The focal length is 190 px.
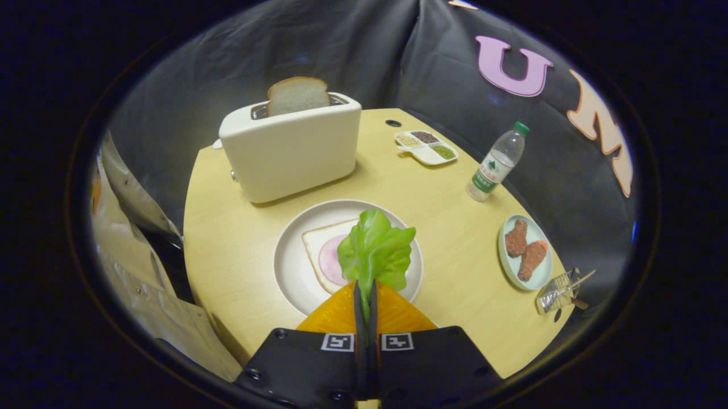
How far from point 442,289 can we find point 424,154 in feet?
1.16

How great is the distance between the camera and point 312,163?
274 millimetres

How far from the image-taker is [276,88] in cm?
18.4

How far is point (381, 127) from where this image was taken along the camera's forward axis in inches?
20.80

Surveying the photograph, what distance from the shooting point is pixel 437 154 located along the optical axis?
0.44 m

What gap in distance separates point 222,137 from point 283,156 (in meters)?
0.10

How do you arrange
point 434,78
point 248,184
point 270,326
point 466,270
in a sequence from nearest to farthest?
point 270,326, point 248,184, point 466,270, point 434,78

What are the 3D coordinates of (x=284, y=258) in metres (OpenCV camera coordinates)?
(-0.116, 0.073, 0.232)

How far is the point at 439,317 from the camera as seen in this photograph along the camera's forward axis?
224 mm

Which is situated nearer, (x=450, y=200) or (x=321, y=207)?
(x=321, y=207)

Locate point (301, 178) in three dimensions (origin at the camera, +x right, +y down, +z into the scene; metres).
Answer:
(-0.110, -0.064, 0.288)

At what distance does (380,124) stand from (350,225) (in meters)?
0.45

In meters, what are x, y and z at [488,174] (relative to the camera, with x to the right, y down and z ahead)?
(0.246, -0.088, 0.320)

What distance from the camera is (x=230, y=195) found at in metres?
0.30

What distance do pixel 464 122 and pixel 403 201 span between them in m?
0.49

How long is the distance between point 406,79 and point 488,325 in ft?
3.19

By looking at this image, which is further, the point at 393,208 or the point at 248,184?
the point at 393,208

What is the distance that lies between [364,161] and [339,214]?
0.618ft

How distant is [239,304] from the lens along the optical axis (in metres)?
0.19

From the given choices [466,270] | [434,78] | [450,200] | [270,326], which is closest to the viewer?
[270,326]

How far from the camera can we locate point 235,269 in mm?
218

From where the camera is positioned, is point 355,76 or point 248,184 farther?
point 355,76

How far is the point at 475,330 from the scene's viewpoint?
207 millimetres
